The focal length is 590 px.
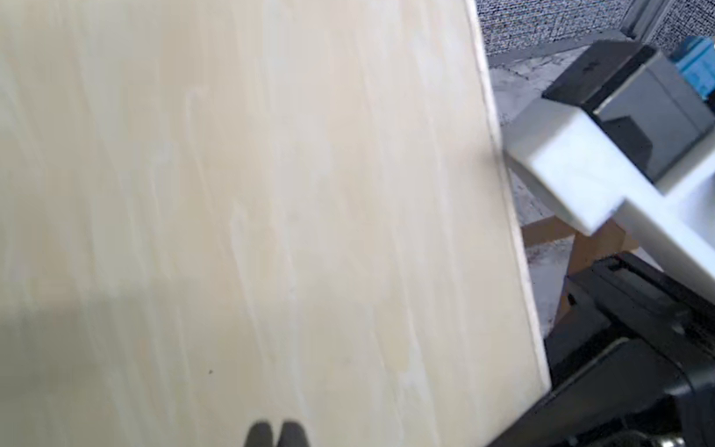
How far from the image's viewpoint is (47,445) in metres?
0.172

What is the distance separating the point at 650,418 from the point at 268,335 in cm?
10.6

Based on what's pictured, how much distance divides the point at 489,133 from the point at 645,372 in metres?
0.076

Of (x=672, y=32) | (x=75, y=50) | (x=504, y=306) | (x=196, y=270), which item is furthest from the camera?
(x=672, y=32)

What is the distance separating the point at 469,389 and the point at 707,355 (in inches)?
2.50

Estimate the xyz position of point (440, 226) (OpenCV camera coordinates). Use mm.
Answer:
(23, -1, 182)

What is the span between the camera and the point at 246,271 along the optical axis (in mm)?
174

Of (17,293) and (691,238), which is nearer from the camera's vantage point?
(17,293)

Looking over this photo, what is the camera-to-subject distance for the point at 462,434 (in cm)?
19.9

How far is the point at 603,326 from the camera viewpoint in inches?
8.35

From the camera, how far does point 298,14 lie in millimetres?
158

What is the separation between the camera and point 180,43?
0.502 feet

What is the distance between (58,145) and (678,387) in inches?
7.09

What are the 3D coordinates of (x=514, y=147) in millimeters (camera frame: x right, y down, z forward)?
(43, -21, 176)

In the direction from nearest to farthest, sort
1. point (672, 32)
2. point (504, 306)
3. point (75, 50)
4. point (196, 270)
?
point (75, 50) → point (196, 270) → point (504, 306) → point (672, 32)

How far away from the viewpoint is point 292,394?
0.608 ft

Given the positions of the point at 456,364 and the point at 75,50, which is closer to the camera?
the point at 75,50

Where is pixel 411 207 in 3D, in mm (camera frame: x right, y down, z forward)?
(15, -5, 179)

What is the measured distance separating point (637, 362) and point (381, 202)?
8.6 cm

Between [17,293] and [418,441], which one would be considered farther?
[418,441]

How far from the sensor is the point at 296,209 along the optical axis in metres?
0.173

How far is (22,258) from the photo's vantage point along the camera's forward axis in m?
0.158

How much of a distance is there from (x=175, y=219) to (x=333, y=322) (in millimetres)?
55
